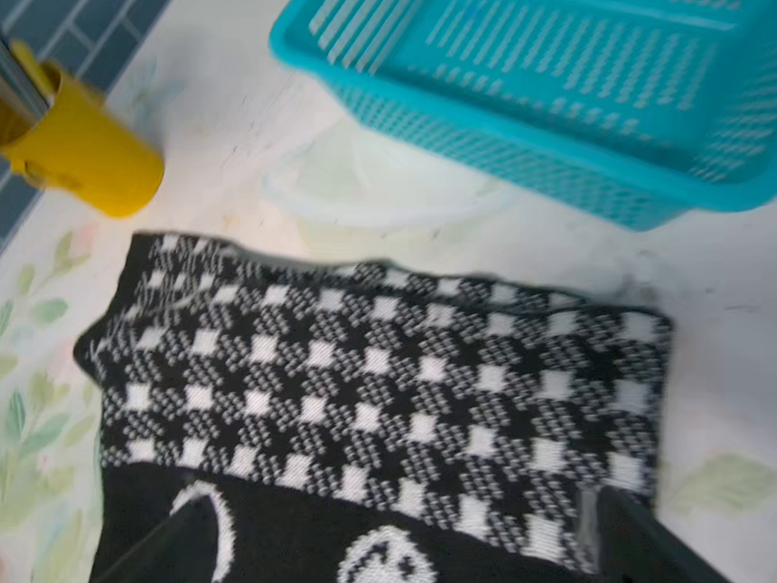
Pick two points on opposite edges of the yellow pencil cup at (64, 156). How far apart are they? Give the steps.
Physical span ≈ 9.2 cm
Edges: (38, 187), (105, 110)
Span in the image = sqrt((105 - 38)^2 + (187 - 110)^2) = 102 px
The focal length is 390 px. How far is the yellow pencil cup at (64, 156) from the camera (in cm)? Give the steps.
Distance = focal length * physical span / span in the image = 390 * 9.2 / 102 = 35.2 cm
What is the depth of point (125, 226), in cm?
43.1
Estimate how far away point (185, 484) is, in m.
0.302
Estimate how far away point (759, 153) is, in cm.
20.8
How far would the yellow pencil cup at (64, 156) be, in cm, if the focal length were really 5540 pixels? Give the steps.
Distance = focal length * physical span / span in the image = 5540 * 9.2 / 102 = 499.7 cm
